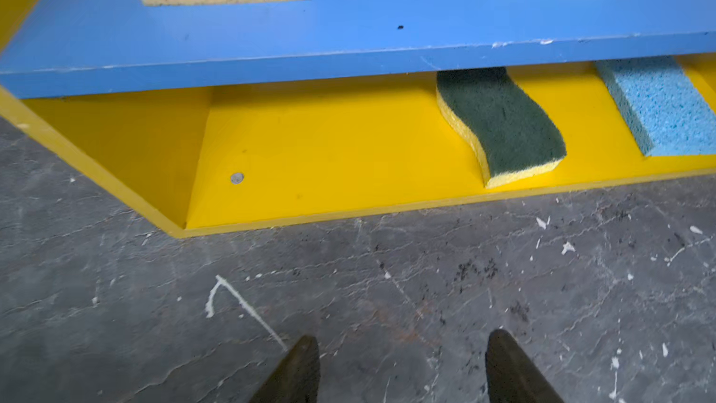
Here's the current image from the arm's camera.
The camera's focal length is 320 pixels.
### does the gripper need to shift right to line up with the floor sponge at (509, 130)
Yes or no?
Yes.

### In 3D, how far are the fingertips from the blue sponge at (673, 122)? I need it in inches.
Something like 12.2 in.

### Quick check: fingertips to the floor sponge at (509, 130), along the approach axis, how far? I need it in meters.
Approx. 0.176 m.

